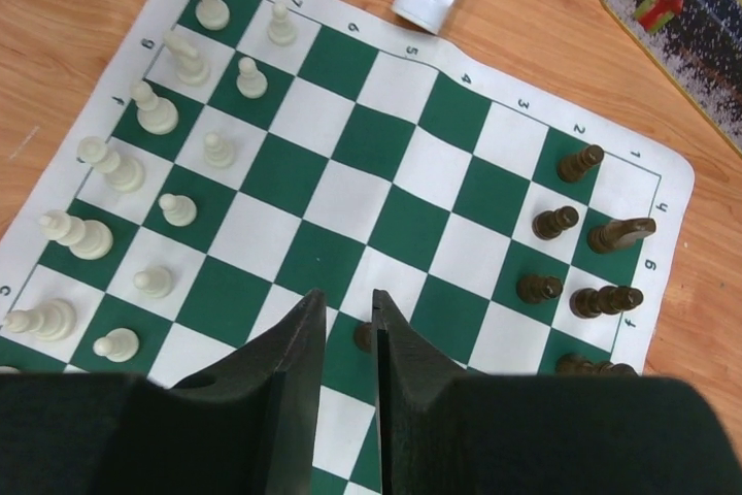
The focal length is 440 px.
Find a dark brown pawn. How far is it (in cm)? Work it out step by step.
Location: (577, 162)
Edges: (558, 175), (603, 153)
Size in the image = √((603 − 558)² + (175 − 153)²) = 50 px
True size ≈ 2.6 cm
Distance from the camera = focal length × true size / size in the image = 440 × 2.6 / 50 = 22.9 cm
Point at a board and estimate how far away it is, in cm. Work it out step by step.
Location: (390, 183)
Edges: (53, 158), (646, 349)
Size in the image = √((646 − 53)² + (349 − 158)²) = 623 px
True size ≈ 33.5 cm
Distance from the camera = focal length × true size / size in the image = 440 × 33.5 / 623 = 23.7 cm
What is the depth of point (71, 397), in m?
0.032
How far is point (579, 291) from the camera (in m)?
0.241
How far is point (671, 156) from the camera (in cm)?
26.8
